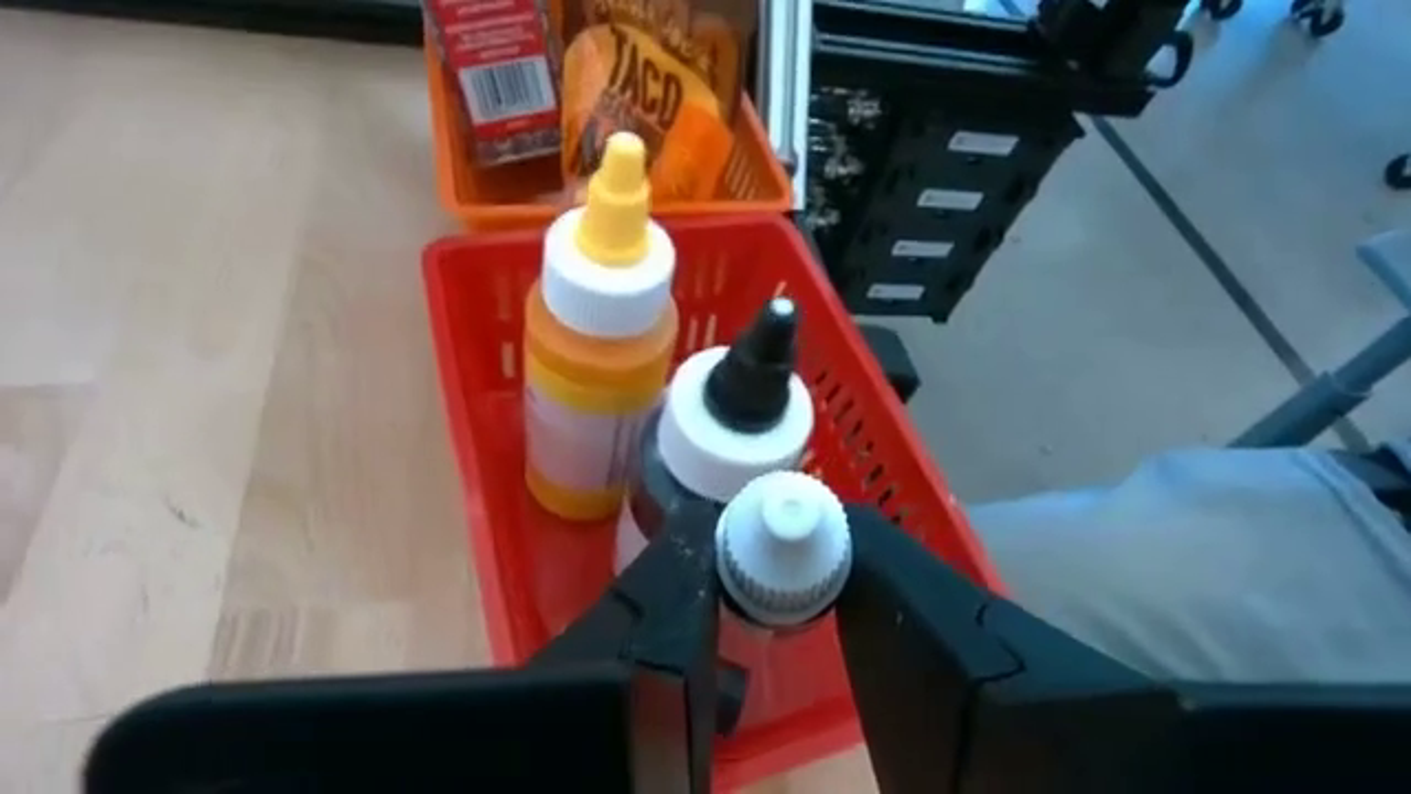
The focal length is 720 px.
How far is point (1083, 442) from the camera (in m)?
1.42
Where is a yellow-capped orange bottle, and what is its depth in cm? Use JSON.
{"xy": [591, 356], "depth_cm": 15.3}
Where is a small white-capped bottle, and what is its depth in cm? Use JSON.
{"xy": [777, 548], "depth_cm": 8.5}
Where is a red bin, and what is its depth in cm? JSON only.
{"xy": [475, 420], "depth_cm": 16.8}
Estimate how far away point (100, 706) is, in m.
0.16
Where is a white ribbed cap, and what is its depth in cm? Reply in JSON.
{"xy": [777, 601], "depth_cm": 8.6}
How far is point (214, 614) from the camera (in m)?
0.18
